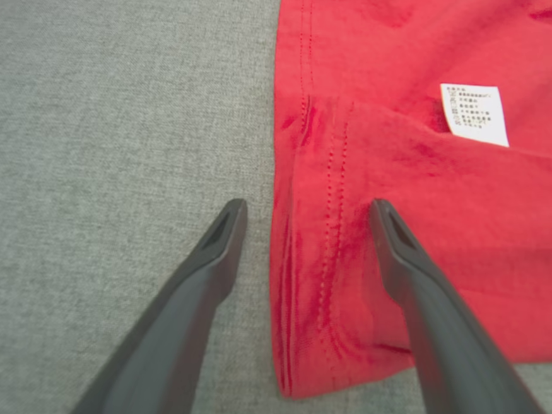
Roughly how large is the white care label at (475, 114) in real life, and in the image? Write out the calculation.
Physical size ≈ 2.6 cm
Endpoints: (445, 113), (503, 116)
Size in pixels = √((503 − 445)² + (116 − 113)²) = 58 px
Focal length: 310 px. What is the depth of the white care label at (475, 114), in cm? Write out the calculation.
Depth = focal length × physical size / size in pixels = 310 × 2.6 / 58 = 13.9 cm
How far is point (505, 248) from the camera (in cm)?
10.7
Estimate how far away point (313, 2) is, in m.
0.171
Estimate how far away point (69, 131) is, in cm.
11.9
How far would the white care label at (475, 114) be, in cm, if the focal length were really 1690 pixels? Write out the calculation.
Depth = focal length × physical size / size in pixels = 1690 × 2.6 / 58 = 75.8 cm
